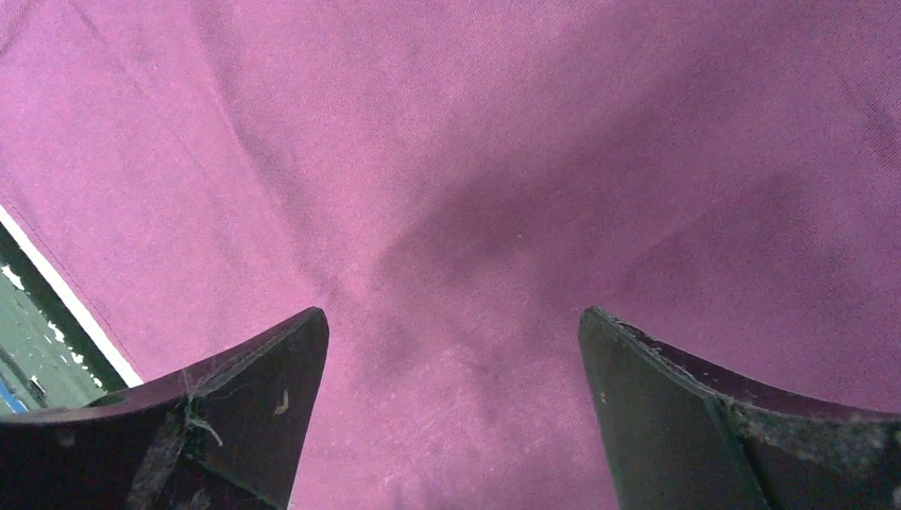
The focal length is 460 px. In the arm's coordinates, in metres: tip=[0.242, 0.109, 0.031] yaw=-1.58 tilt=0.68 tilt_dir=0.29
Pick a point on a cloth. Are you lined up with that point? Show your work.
Cloth: pixel (445, 169)
Where the gripper would land, going straight down: (470, 292)
Error right in the image: about -0.008 m
Error up in the image: about 0.046 m
Image right, in the arm's axes = (cos(yaw), sin(yaw)) = (cos(-1.58), sin(-1.58)) = (-0.009, -1.000)
Image up, in the arm's axes = (-sin(yaw), cos(yaw)) = (1.000, -0.009)
Move = error right * image right + error up * image up = -0.008 * (-0.009, -1.000) + 0.046 * (1.000, -0.009) = (0.046, 0.008) m
Target = tip + move = (0.242, 0.109) + (0.046, 0.008) = (0.288, 0.117) m
Distance to move = sqrt(0.046^2 + 0.008^2) = 0.047 m
Lined up (within 0.02 m)? 0.047 >= 0.02, so no
